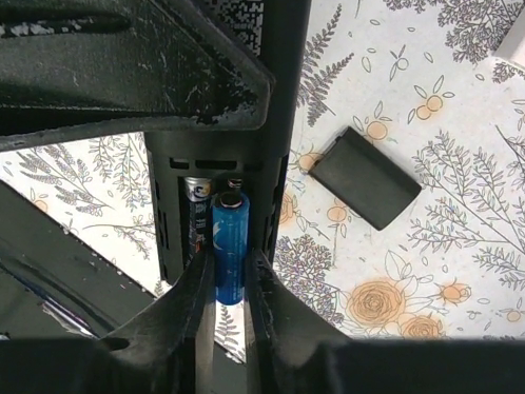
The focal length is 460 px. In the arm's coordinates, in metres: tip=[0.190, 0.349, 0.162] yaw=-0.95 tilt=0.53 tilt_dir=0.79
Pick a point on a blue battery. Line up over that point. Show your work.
Blue battery: at (232, 244)
Where the gripper would land: (229, 258)
Gap right in the picture ≈ 0.003 m
Gap up in the picture ≈ 0.011 m
Picture right, in the arm's axes = (cos(yaw), sin(yaw)) = (cos(-0.95), sin(-0.95)) = (0.582, -0.813)
Picture up, in the arm's axes = (-sin(yaw), cos(yaw)) = (0.813, 0.582)
Move = gap right × picture right + gap up × picture up = 0.003 × (0.582, -0.813) + 0.011 × (0.813, 0.582) = (0.011, 0.004) m
Goal = tip + move = (0.190, 0.349) + (0.011, 0.004) = (0.201, 0.353) m
Distance to move = √(0.011² + 0.004²) = 0.012 m
Already lined up (within 0.02 m)? 0.012 < 0.02, so yes
